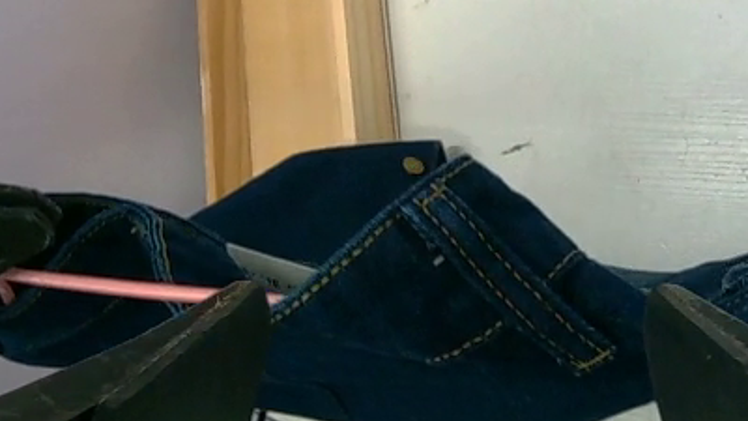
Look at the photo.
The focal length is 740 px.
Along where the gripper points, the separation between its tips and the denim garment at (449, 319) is 0.4 in.
